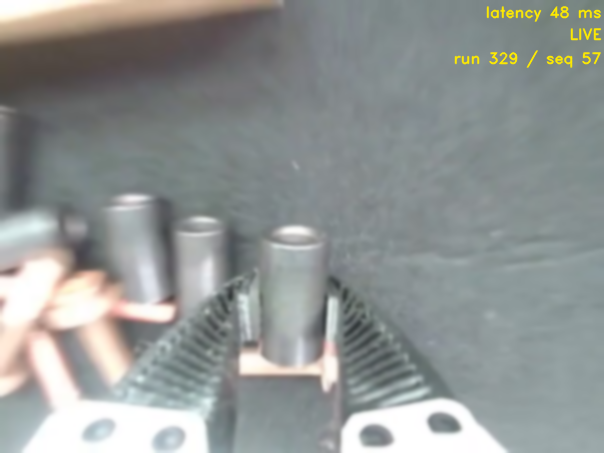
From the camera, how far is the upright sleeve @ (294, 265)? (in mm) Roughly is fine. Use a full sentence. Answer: From where the picture was taken, the upright sleeve @ (294, 265) is about 115 mm away.
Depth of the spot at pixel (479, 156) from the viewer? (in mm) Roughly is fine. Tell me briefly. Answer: The depth of the spot at pixel (479, 156) is 145 mm.
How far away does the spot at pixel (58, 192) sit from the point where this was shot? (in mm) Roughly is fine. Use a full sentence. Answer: The distance from the camera to the spot at pixel (58, 192) is 154 mm.
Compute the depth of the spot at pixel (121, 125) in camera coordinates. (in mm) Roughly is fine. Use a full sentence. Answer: The spot at pixel (121, 125) appears at a camera distance of 146 mm.
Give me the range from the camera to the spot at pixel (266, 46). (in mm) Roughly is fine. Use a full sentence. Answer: The spot at pixel (266, 46) lies at roughly 136 mm from the camera.
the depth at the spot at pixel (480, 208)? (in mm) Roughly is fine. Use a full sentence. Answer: Relative to the camera, the spot at pixel (480, 208) sits at a depth of 151 mm.
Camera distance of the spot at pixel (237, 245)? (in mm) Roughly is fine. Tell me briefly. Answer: The spot at pixel (237, 245) sits 160 mm from the camera.
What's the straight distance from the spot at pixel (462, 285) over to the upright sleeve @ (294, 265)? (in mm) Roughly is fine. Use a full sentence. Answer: The distance of the spot at pixel (462, 285) from the upright sleeve @ (294, 265) is about 79 mm.
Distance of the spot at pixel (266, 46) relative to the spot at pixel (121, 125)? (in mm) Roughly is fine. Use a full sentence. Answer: Measured point to point, the spot at pixel (121, 125) and the spot at pixel (266, 46) are 56 mm apart.
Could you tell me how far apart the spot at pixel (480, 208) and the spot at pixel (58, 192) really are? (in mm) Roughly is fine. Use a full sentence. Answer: Measured point to point, the spot at pixel (480, 208) and the spot at pixel (58, 192) are 150 mm apart.
